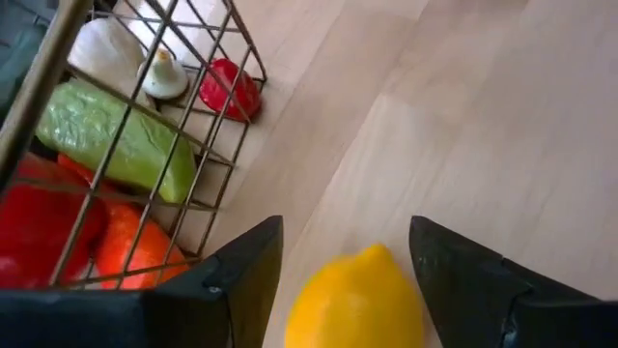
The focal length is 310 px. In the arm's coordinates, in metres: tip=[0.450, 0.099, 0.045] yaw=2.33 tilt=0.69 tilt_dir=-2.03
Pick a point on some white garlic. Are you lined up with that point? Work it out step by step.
White garlic: pixel (106, 47)
Going straight down, the gripper lands at: (359, 242)
Offset right in the image ≈ -0.142 m
Offset up in the image ≈ 0.117 m
Image right, in the arm's axes = (cos(yaw), sin(yaw)) = (cos(2.33), sin(2.33)) = (-0.688, 0.725)
Image up, in the arm's axes = (-sin(yaw), cos(yaw)) = (-0.725, -0.688)
Move = offset right × image right + offset up × image up = -0.142 × (-0.688, 0.725) + 0.117 × (-0.725, -0.688) = (0.013, -0.183) m
Target = tip + move = (0.450, 0.099) + (0.013, -0.183) = (0.463, -0.084) m
Length of the move = √(0.013² + (-0.183)²) = 0.183 m
Lined up (within 0.02 m)? 0.183 ≥ 0.02, so no
